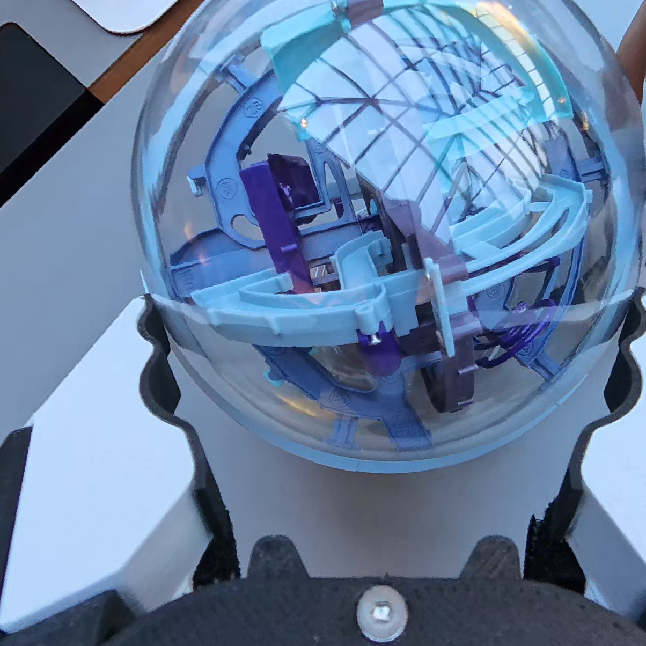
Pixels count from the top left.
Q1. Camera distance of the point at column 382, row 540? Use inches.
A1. about 8.5 inches

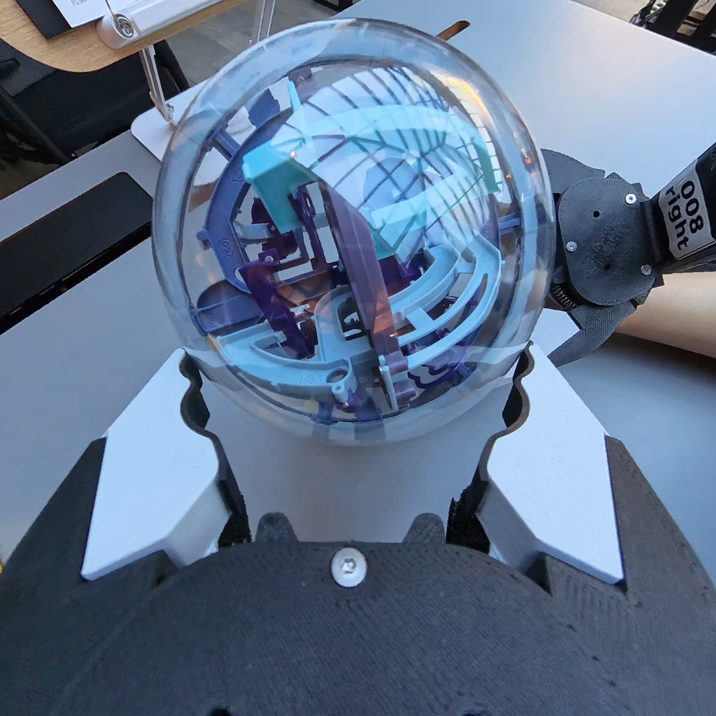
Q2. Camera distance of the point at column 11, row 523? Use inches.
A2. about 9.2 inches

